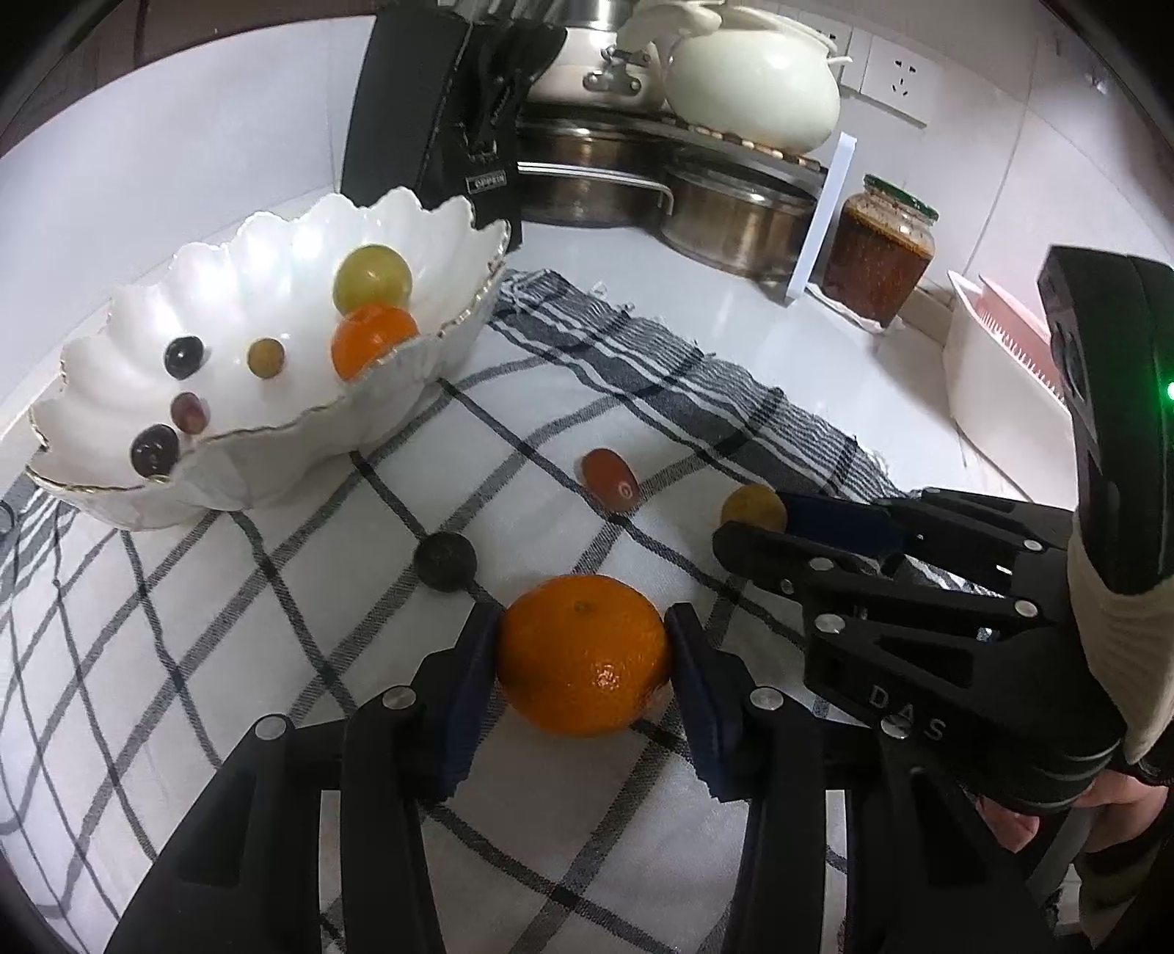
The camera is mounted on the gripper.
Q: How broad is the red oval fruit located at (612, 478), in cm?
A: 2.0 centimetres
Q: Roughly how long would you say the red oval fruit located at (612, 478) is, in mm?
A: 30 millimetres
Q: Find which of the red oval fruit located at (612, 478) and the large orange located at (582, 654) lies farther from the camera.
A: the red oval fruit
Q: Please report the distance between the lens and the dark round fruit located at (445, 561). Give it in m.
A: 0.147 metres
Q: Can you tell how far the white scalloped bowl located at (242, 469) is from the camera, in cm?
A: 10.9 centimetres
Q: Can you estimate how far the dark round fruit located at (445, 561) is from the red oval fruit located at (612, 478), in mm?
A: 72 millimetres
